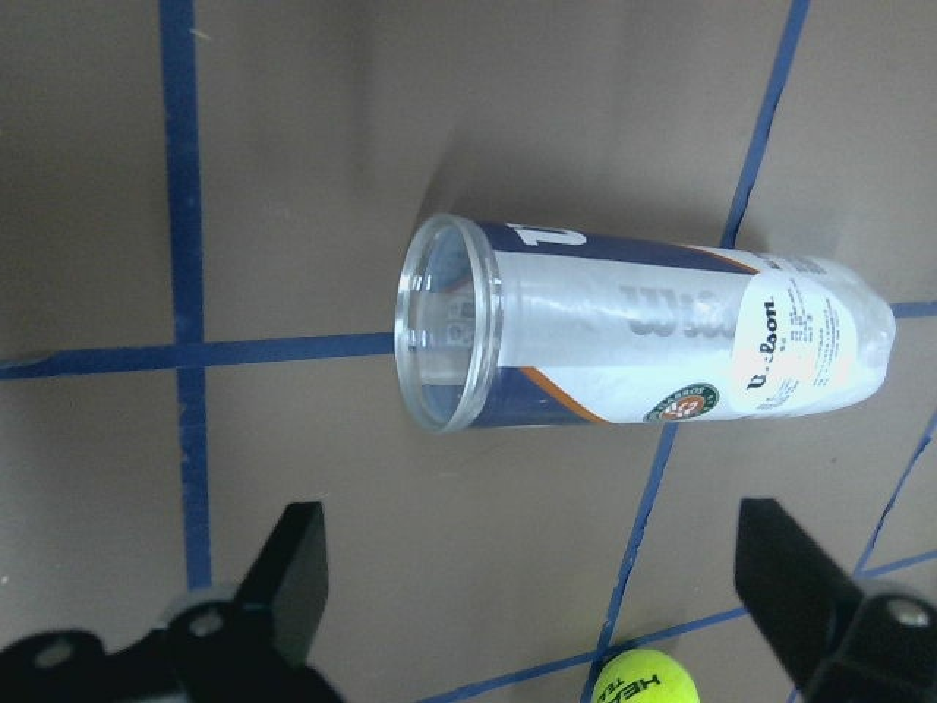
Query: How far do the arm's fingertips sit from the can in cm?
Result: 9.8 centimetres.
